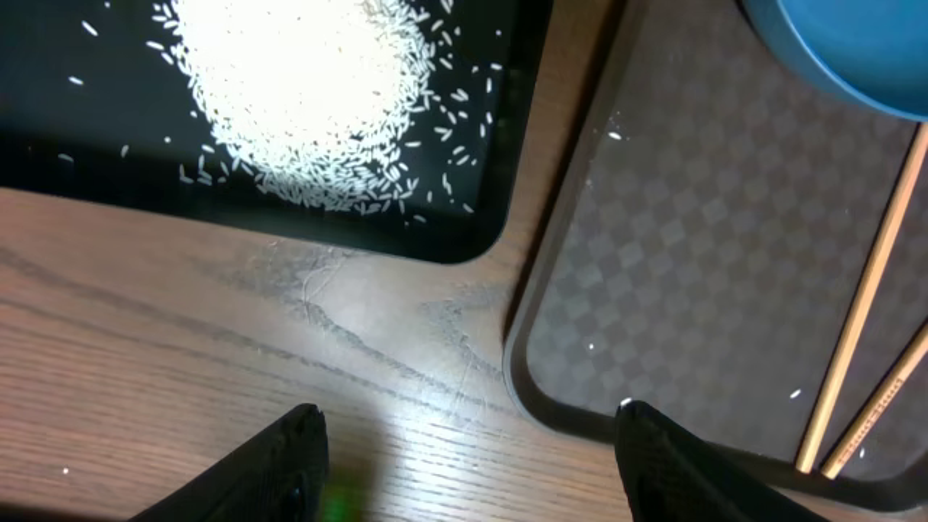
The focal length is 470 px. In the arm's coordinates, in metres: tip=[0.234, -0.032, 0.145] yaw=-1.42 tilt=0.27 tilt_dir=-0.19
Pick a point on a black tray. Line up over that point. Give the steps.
Black tray: at (63, 118)
Going straight down, the gripper lands at: (438, 266)
Gap right in the image: about -0.175 m
Gap up in the image: about 0.074 m
Image right, in the arm's axes = (cos(yaw), sin(yaw)) = (cos(-1.42), sin(-1.42)) = (0.150, -0.989)
Image up, in the arm's axes = (-sin(yaw), cos(yaw)) = (0.989, 0.150)
Move = gap right * image right + gap up * image up = -0.175 * (0.150, -0.989) + 0.074 * (0.989, 0.150) = (0.047, 0.184) m
Goal = tip + move = (0.234, -0.032) + (0.047, 0.184) = (0.281, 0.152) m
Length of the move = sqrt(0.047^2 + 0.184^2) = 0.190 m
Lined up before the move (within 0.02 m)? 0.190 >= 0.02, so no
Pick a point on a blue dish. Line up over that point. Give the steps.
Blue dish: at (848, 42)
Going straight down, the gripper lands at: (438, 266)
Gap right in the image: about 0.207 m
Gap up in the image: about 0.115 m
Image right, in the arm's axes = (cos(yaw), sin(yaw)) = (cos(-1.42), sin(-1.42)) = (0.150, -0.989)
Image up, in the arm's axes = (-sin(yaw), cos(yaw)) = (0.989, 0.150)
Move = gap right * image right + gap up * image up = 0.207 * (0.150, -0.989) + 0.115 * (0.989, 0.150) = (0.145, -0.187) m
Goal = tip + move = (0.234, -0.032) + (0.145, -0.187) = (0.379, -0.219) m
Length of the move = sqrt(0.145^2 + (-0.187)^2) = 0.237 m
Lined up before the move (within 0.02 m)? 0.237 >= 0.02, so no
